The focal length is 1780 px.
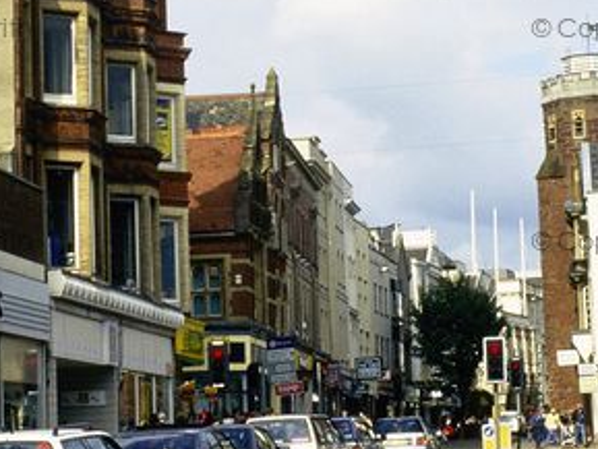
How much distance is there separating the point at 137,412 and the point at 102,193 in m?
7.47

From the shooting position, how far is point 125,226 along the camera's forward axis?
48.2m

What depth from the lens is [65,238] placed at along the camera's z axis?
4404 centimetres

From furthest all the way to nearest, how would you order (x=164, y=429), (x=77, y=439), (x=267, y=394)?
(x=267, y=394)
(x=164, y=429)
(x=77, y=439)

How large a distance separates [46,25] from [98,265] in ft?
21.2

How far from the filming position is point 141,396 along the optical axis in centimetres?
5024

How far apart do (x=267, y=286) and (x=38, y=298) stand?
112 ft

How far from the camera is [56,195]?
44.0 metres

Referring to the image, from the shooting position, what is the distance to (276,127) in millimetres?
79973

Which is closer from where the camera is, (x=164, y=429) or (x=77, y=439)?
(x=77, y=439)

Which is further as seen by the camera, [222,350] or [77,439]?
[222,350]

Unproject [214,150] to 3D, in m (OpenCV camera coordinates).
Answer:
(-3.59, -3.15, 75.19)

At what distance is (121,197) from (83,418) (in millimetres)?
5958

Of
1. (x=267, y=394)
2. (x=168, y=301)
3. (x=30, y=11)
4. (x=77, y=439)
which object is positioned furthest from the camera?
(x=267, y=394)

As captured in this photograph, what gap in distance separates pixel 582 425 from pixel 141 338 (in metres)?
29.6

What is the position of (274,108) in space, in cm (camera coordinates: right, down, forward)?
(-110, -513, 7892)

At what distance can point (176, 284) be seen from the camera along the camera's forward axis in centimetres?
5496

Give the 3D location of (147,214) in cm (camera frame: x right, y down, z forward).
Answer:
(-410, -28, 4822)

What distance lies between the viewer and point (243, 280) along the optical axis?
71154mm

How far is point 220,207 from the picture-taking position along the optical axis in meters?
72.4

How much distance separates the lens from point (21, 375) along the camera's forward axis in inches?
1557

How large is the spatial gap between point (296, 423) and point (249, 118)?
44.5m

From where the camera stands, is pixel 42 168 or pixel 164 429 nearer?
pixel 164 429
